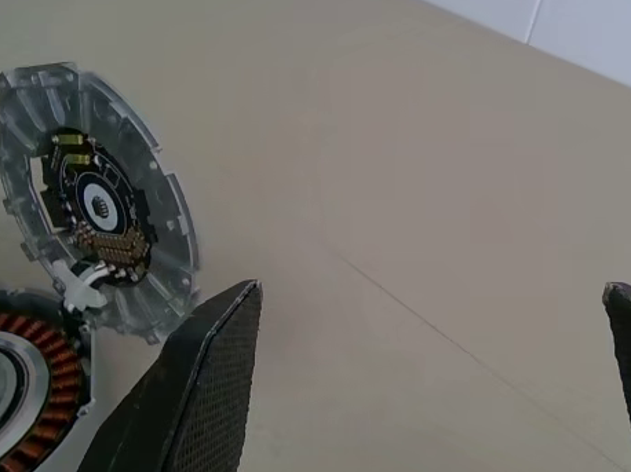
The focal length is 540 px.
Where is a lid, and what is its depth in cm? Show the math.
Position in the image: (95, 204)
Edges: (34, 66), (156, 340)
Span in the image = √((156 − 34)² + (340 − 66)²) = 300 px
Physical span ≈ 8.8 cm
Depth = focal length × physical span / span in the image = 540 × 8.8 / 300 = 15.8 cm
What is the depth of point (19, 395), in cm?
17.1
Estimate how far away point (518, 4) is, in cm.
65.1
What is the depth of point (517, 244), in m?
0.313
